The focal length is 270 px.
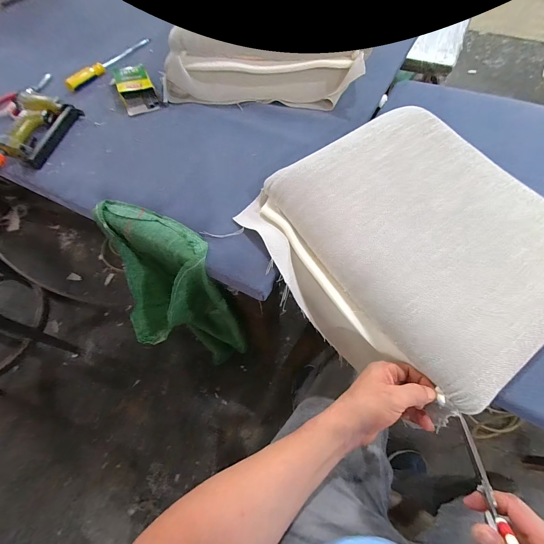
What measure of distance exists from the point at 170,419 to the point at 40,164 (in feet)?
3.045

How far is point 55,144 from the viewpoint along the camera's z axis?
1.906 feet

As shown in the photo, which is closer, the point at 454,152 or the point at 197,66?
the point at 454,152

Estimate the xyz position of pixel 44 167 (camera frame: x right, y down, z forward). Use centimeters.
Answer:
(-45.5, -20.9, 54.8)

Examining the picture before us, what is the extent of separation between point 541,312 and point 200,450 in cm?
104.3

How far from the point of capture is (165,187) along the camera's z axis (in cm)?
52.0

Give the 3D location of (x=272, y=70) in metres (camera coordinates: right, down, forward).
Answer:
(0.001, -0.469, 0.639)

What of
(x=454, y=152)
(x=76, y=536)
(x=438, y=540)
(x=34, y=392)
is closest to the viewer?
(x=438, y=540)

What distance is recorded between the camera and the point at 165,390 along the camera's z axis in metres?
1.129

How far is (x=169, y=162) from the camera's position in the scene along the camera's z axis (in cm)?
53.5

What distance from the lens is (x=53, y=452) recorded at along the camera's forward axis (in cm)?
99.3

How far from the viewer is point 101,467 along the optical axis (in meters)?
0.985

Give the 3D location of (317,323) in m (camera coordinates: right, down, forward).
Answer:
(0.075, 0.085, 0.450)

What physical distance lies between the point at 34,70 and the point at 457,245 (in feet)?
3.697

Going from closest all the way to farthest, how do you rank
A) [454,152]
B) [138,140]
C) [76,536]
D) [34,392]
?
[454,152] < [138,140] < [76,536] < [34,392]

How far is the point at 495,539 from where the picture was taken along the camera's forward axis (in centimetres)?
25.7

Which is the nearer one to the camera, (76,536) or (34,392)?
(76,536)

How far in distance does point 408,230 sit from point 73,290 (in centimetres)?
142.7

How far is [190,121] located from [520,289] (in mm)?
663

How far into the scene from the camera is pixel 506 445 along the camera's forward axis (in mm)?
978

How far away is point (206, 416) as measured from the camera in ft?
3.412

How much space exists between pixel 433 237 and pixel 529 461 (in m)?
1.078
